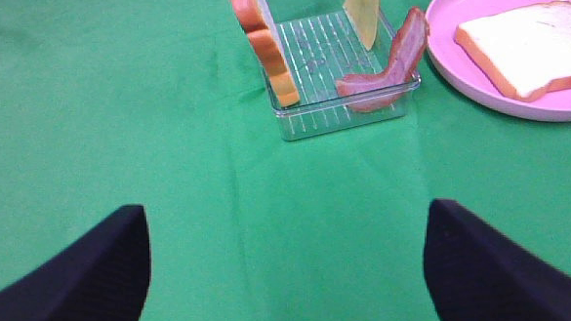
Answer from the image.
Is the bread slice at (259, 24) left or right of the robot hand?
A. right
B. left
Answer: B
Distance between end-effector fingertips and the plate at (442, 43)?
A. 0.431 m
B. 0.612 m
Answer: A
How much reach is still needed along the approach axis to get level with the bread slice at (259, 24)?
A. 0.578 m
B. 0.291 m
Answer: B
